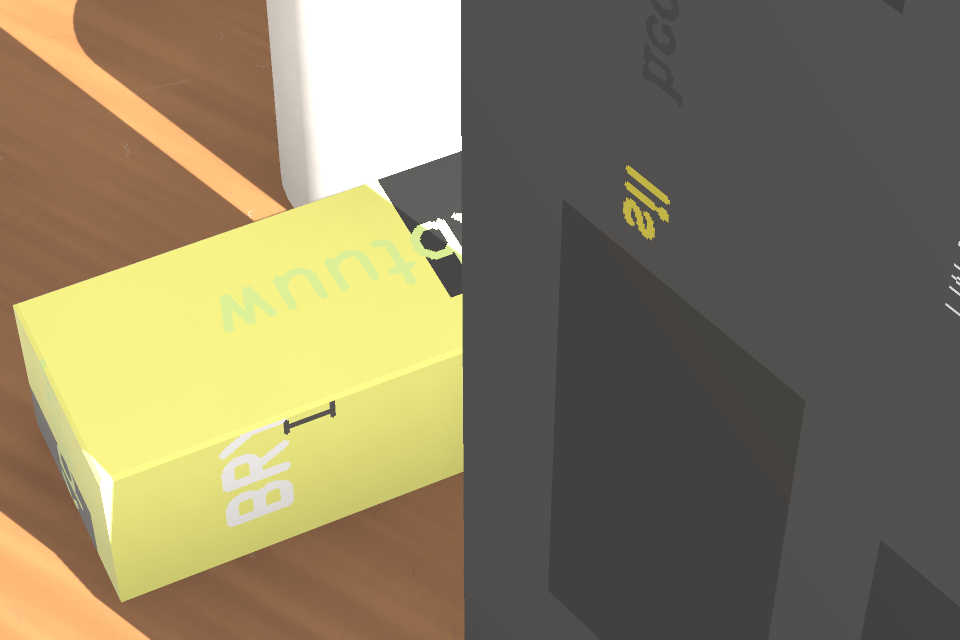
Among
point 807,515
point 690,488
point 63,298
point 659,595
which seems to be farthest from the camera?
point 63,298

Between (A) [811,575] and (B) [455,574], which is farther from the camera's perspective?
(B) [455,574]

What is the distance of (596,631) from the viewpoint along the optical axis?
0.422 metres

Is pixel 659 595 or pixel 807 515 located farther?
pixel 659 595

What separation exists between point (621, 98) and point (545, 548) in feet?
0.367

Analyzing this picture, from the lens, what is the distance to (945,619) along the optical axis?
334mm

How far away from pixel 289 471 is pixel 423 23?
9.2cm

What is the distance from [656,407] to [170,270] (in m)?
0.159

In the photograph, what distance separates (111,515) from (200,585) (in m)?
0.032

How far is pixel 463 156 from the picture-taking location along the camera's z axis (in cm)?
37.3

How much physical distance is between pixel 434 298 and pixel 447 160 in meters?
0.037

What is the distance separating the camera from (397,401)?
1.602ft

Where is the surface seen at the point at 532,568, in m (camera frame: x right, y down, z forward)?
(0.009, 0.041, 0.430)

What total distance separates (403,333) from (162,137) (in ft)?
0.369

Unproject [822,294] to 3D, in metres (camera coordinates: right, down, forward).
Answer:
(0.042, -0.003, 0.318)

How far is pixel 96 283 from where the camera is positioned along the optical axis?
497 mm

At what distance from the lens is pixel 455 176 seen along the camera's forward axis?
0.515 meters

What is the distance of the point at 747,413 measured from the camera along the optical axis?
1.139ft

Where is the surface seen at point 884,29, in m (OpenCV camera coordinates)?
(0.044, -0.032, 0.281)

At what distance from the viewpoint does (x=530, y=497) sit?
41.6cm

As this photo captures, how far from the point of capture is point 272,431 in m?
0.477

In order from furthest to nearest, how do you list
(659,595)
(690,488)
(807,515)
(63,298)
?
(63,298), (659,595), (690,488), (807,515)

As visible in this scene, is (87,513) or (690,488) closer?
(690,488)
